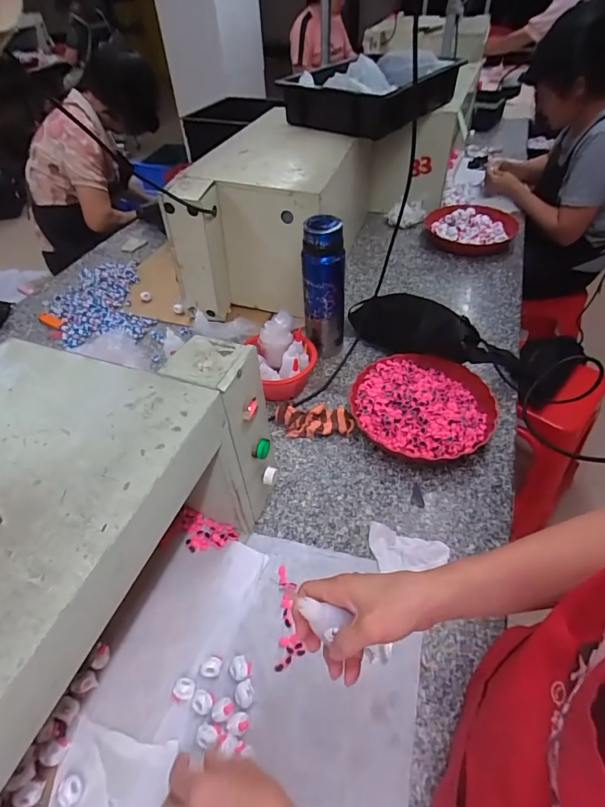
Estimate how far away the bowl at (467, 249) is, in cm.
122.4
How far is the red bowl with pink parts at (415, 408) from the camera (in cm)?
78.3
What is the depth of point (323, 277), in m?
0.812
